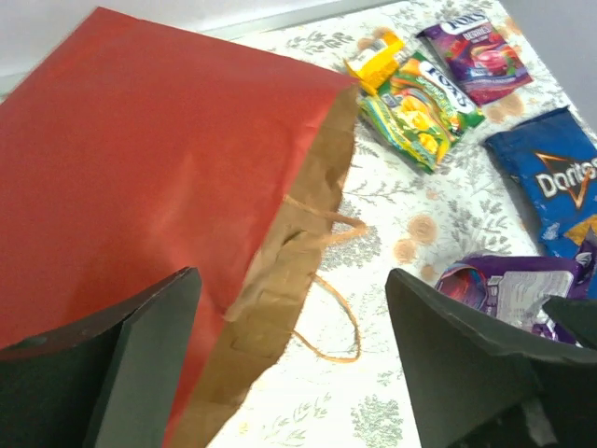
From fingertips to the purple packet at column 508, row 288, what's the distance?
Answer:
32.8 cm
